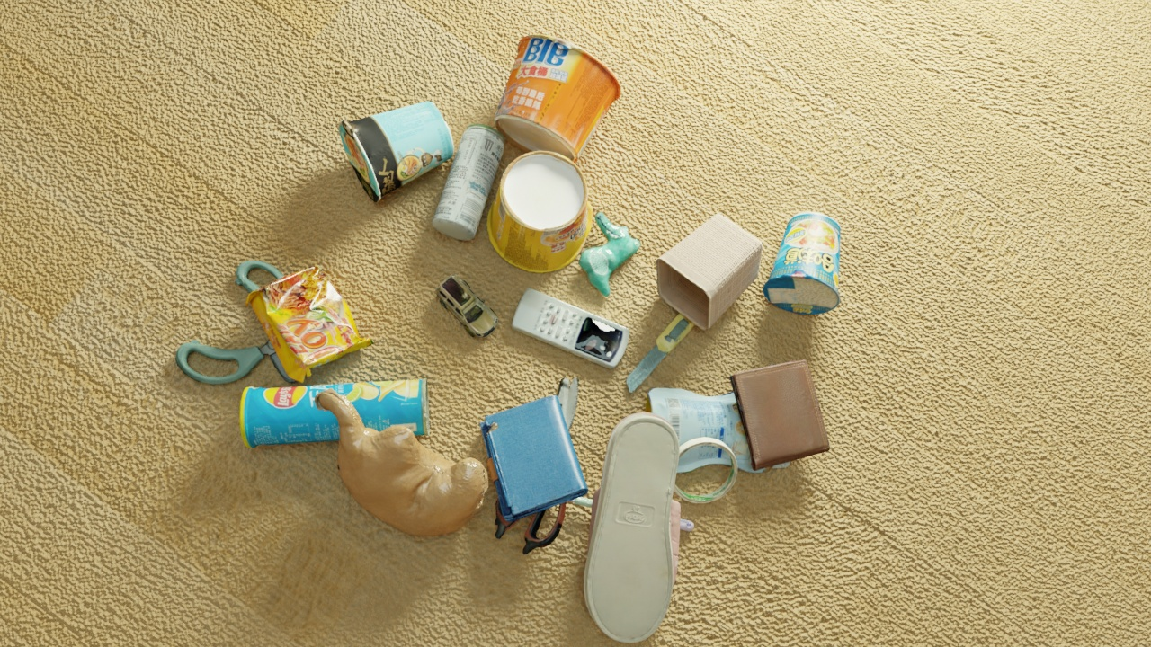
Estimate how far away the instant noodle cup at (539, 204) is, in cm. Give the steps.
Edge pixels: (540, 150), (541, 273)
Real size ≈ 15.7 cm
Apparent size = √((541 - 540)² + (273 - 150)²) = 123 px
Focal length ≈ 830 px
Distance = focal length · real size / apparent size = 830 · 15.7 / 123 = 105.9 cm
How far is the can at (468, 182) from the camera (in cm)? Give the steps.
Edge pixels: (488, 126), (450, 237)
Real size ≈ 15.4 cm
Apparent size = √((488 - 450)² + (237 - 126)²) = 117 px
Distance = focal length · real size / apparent size = 830 · 15.4 / 117 = 109.2 cm
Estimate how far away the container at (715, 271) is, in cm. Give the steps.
Edge pixels: (744, 229), (672, 307)
Real size ≈ 13.6 cm
Apparent size = √((744 - 672)² + (307 - 229)²) = 106 px
Distance = focal length · real size / apparent size = 830 · 13.6 / 106 = 106.5 cm
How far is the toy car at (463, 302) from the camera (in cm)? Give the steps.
Edge pixels: (442, 281), (492, 332)
Real size ≈ 9.0 cm
Apparent size = √((492 - 442)² + (332 - 281)²) = 71 px
Distance = focal length · real size / apparent size = 830 · 9.0 / 71 = 105.2 cm
